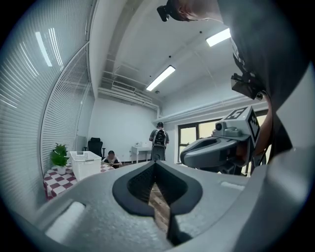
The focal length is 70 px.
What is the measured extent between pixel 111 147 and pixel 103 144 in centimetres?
35.6

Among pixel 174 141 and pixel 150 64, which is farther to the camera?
pixel 174 141

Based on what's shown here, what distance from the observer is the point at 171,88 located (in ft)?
10.220

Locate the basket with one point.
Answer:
(85, 163)

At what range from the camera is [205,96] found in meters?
2.198

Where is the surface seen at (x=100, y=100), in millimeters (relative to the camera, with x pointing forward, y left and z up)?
(2553, 2227, 994)

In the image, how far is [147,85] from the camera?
2589 millimetres

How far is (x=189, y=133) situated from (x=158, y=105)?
199.1cm

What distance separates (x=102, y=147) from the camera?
2.401m

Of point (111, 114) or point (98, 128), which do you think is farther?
point (111, 114)

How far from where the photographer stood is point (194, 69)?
2.002 meters

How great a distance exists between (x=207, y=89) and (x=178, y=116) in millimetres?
1455

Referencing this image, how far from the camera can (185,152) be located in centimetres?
12.7

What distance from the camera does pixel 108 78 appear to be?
2.431 m

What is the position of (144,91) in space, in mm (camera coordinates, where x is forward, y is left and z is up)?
(3210, 519, 1545)

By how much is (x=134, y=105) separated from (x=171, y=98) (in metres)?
1.858

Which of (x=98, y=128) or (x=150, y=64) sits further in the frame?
(x=98, y=128)

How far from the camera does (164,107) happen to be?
383.6 centimetres
